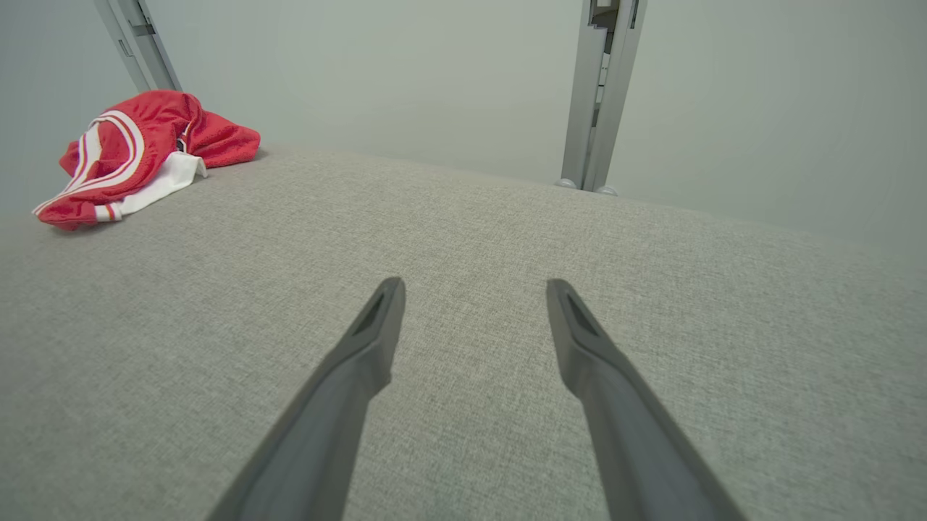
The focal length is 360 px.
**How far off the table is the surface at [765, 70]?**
Measured up from the table, the surface at [765, 70] is at 0.049 m.

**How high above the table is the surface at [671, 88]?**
Relative to the table, the height of the surface at [671, 88] is 0.019 m.

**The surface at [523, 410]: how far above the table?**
Relative to the table, the height of the surface at [523, 410] is 0.000 m.

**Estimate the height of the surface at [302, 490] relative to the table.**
The surface at [302, 490] is 0.084 m above the table.

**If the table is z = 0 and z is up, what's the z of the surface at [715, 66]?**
Relative to the table, the height of the surface at [715, 66] is 0.049 m.

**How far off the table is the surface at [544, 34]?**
Measured up from the table, the surface at [544, 34] is at 0.080 m.

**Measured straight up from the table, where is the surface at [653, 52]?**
Relative to the table, the height of the surface at [653, 52] is 0.062 m.

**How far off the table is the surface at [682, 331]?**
The surface at [682, 331] is 0.000 m above the table.

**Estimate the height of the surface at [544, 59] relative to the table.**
The surface at [544, 59] is 0.047 m above the table.

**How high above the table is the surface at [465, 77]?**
Measured up from the table, the surface at [465, 77] is at 0.017 m.

